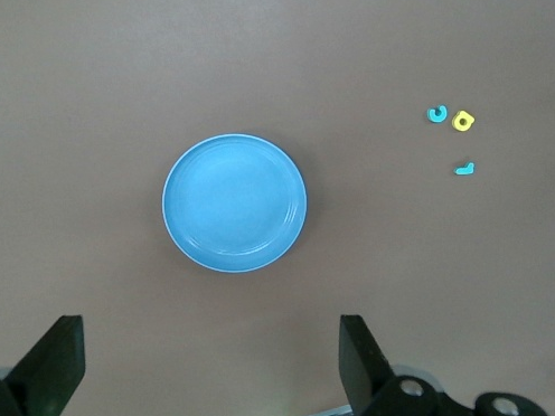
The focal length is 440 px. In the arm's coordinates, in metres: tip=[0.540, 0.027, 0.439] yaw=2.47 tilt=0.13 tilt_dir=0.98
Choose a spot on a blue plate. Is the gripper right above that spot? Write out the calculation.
Blue plate: at (233, 194)
Where the gripper would land: (229, 138)
Offset right in the picture ≈ 0.003 m
Offset up in the picture ≈ -0.082 m
Picture right, in the arm's axes = (cos(yaw), sin(yaw)) = (cos(2.47), sin(2.47)) = (-0.783, 0.622)
Picture up, in the arm's axes = (-sin(yaw), cos(yaw)) = (-0.622, -0.783)
Move = offset right * picture right + offset up * picture up = 0.003 * (-0.783, 0.622) + (-0.082) * (-0.622, -0.783) = (0.049, 0.066) m
New position = tip + move = (0.540, 0.027) + (0.049, 0.066) = (0.589, 0.093) m
Length of the move = sqrt(0.049^2 + 0.066^2) = 0.082 m
Lined up (within 0.02 m)? 0.082 >= 0.02, so no
